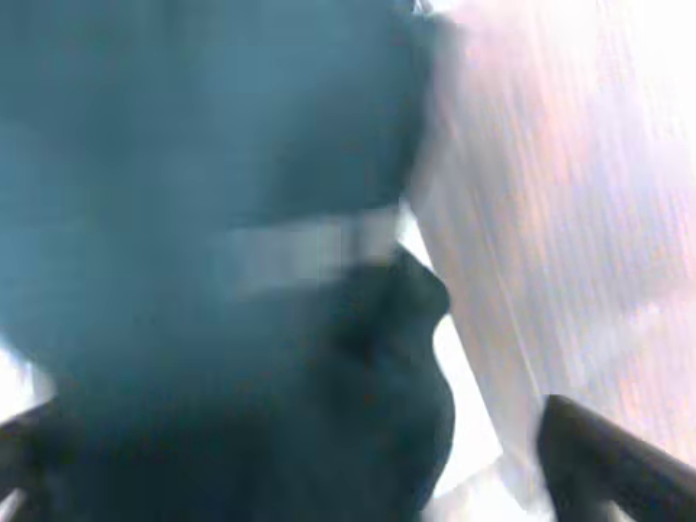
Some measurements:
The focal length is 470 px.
Q1. What's the distance from my viewpoint to the surface at x=690, y=427? Roughly is fine.
A1. approximately 25cm

Q2. What's the range from the camera to the surface at x=532, y=425? Roughly is fine.
A2. approximately 20cm

Q3. Let me know the depth of the surface at x=505, y=442. Roughly is fine.
A3. approximately 20cm

Q4. Could you work out the distance between the surface at x=473, y=296 and the surface at x=505, y=442? Roughly is fine.
A4. approximately 7cm

Q5. Which sits in front relative to the camera, the surface at x=469, y=121 or the surface at x=506, y=329?
A5. the surface at x=469, y=121

Q6. How far does the surface at x=531, y=300 sit from the surface at x=690, y=427? Roughly is fine.
A6. approximately 14cm

Q7. distance from camera to the surface at x=473, y=296? Roughly is fine.
A7. approximately 18cm

Q8. How far into the scene is the surface at x=531, y=300, counting from the camera? Roughly is fine.
A8. approximately 19cm

